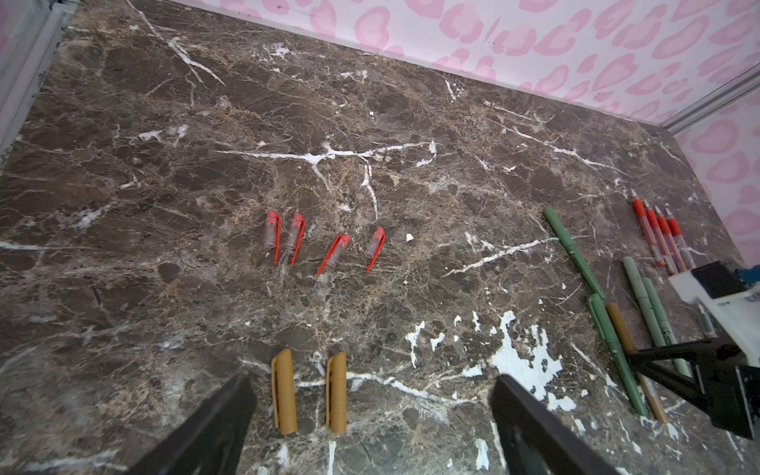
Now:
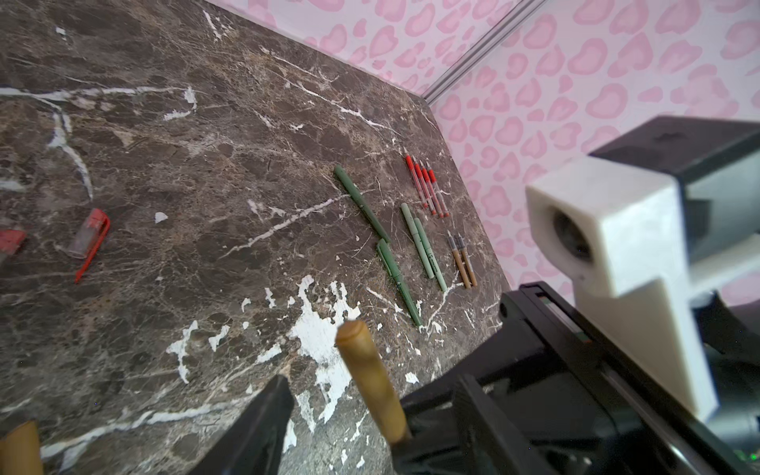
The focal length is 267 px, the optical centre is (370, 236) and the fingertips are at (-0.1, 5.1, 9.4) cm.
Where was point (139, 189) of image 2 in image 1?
[399, 216]
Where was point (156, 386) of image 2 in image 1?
[398, 361]
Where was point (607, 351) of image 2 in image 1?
out of view
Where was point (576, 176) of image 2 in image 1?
out of view
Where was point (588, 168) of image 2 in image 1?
out of view
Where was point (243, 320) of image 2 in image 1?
[454, 334]
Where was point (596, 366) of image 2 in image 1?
out of view
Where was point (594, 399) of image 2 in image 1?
out of view
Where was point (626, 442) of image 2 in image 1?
out of view
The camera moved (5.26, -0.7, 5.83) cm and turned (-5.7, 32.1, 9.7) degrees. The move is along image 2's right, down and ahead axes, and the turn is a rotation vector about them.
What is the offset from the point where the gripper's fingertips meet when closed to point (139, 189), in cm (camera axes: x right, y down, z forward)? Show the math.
Same point in image 1: (399, 216)
Lens distortion: small
With the camera's turn undone = (399, 216) rotated by (5.7, -32.1, -9.7) degrees = (233, 194)
Disparity in x = 233 - 139 = 94 px
Pixels from centre = 233 - 370 = -137 px
Depth = (focal length * move right - pixels from centre * move ahead) / disparity = (267 * 5.26 - (-137) * 5.83) / 94 = (1404.42 - (-798.71)) / 94 = 2203.13 / 94 = 23.4 cm
Right of the camera: about -20.2 cm
Down from the camera: about -3.9 cm
Offset = (right, down, depth) - fingertips = (-20.2, -3.9, 23.4) - (-0.1, 5.1, 9.4) = (-20.1, -9.0, 14.0) cm
Would closing now pinch that exact spot? no
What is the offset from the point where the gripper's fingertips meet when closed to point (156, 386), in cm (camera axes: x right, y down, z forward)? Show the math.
Same point in image 1: (398, 361)
Lens distortion: small
With the camera's turn undone = (398, 361) rotated by (5.7, -32.1, -9.7) degrees = (263, 345)
Disparity in x = 263 - 156 = 107 px
Pixels from centre = 263 - 370 = -107 px
Depth = (focal length * move right - pixels from centre * move ahead) / disparity = (267 * 5.26 - (-107) * 5.83) / 107 = (1404.42 - (-623.81)) / 107 = 2028.23 / 107 = 19.0 cm
Right of the camera: about -15.2 cm
Down from the camera: about 10.0 cm
Offset = (right, down, depth) - fingertips = (-15.2, 10.0, 19.0) - (-0.1, 5.1, 9.4) = (-15.1, 4.9, 9.6) cm
Would closing now pinch that exact spot? no
